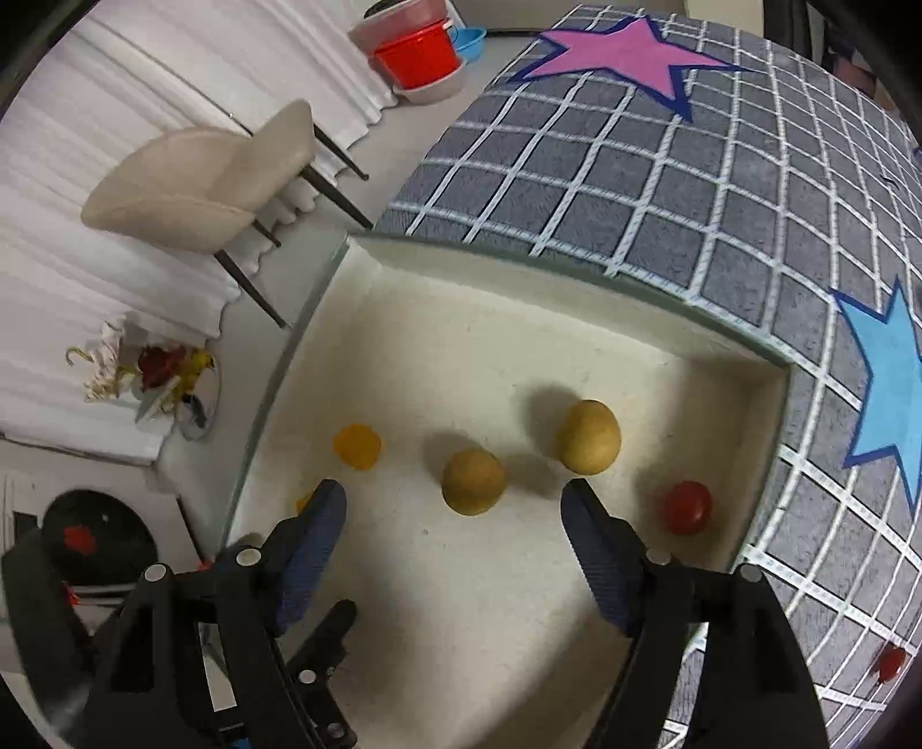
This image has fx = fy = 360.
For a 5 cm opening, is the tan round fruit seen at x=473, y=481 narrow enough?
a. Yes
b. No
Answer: a
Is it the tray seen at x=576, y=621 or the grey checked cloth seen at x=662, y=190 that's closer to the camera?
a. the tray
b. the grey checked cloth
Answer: a
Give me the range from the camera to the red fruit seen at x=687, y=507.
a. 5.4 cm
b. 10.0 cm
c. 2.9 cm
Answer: b
